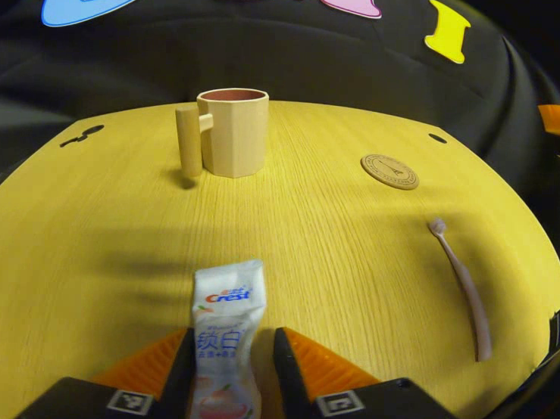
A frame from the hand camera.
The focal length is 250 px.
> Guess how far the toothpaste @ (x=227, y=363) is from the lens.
9.7 cm
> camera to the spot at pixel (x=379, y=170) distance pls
32.2 cm
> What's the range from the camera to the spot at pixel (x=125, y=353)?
10.7 cm
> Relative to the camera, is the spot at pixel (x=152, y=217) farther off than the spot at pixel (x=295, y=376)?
yes
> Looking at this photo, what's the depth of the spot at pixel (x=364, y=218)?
24.2 cm
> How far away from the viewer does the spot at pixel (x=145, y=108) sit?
49.3 cm
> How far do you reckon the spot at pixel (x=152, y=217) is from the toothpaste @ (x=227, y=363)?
17.0 cm
